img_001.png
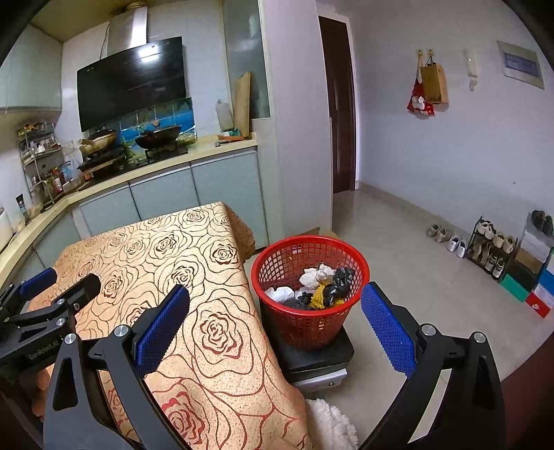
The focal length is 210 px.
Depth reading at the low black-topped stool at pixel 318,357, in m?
I'd estimate 0.38 metres.
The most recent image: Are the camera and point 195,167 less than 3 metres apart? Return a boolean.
true
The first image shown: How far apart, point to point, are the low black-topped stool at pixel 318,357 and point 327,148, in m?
0.96 metres
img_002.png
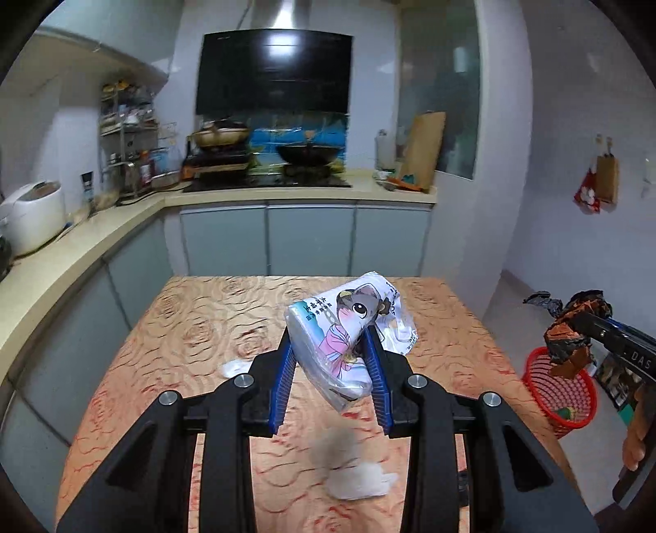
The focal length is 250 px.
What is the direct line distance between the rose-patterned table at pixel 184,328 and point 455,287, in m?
Looks like 1.00 metres.
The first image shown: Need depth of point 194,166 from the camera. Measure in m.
1.05 metres.
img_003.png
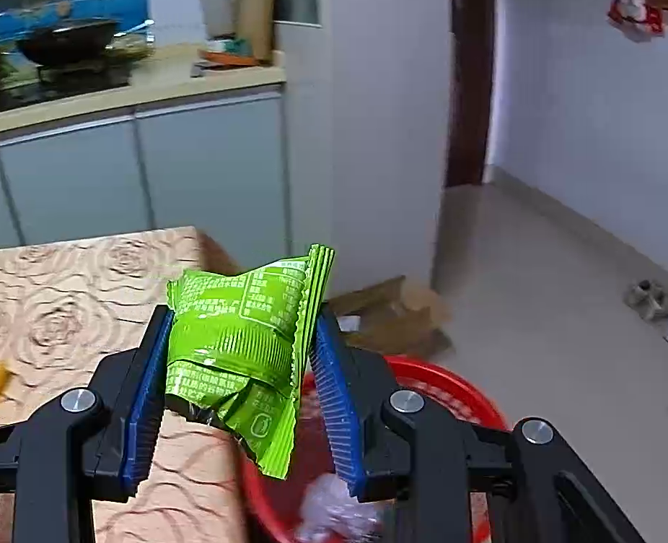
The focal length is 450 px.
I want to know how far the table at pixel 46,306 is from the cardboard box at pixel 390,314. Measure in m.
0.85 metres or so.
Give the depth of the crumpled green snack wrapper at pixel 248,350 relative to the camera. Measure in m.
About 0.10 metres from the camera.
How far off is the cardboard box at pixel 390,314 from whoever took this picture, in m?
1.12 metres from the camera.
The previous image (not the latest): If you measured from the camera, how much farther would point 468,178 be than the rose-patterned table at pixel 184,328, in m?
Estimated 0.46 metres.
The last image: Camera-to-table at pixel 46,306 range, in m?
Its depth is about 0.41 metres.
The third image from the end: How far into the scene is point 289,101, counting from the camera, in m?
Approximately 0.85 metres.
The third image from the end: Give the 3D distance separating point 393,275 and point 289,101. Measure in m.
Around 1.15 metres.
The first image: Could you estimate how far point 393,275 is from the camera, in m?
Somewhere near 1.17 metres.
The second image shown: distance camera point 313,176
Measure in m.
The depth is 1.18 metres.
